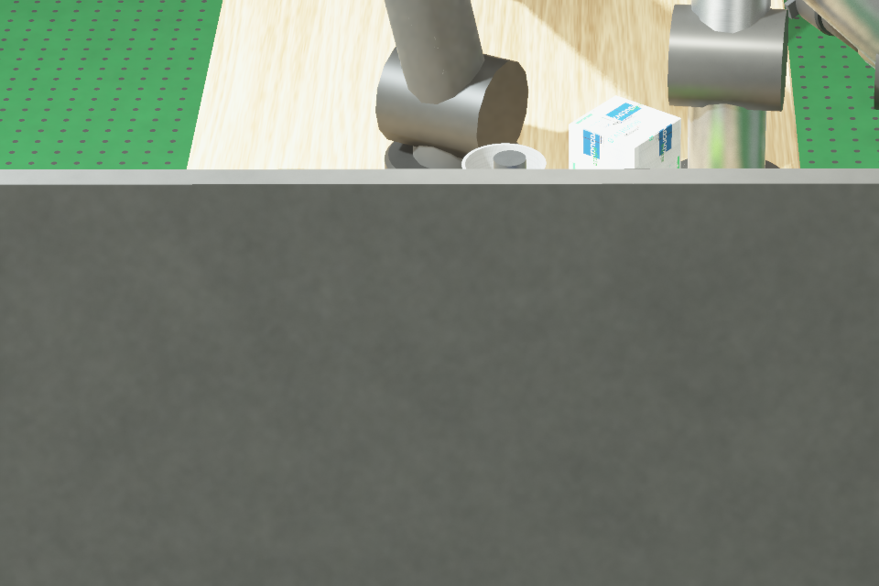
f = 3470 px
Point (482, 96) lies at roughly 3.3 metres from the camera.
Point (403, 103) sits 3.4 metres from the camera.
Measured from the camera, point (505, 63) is 3.3 metres away.
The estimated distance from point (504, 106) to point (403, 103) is 0.1 metres.
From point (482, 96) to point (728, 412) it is 1.1 metres.
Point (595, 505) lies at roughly 2.3 metres from the camera.
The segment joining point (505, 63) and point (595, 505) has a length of 1.1 metres.
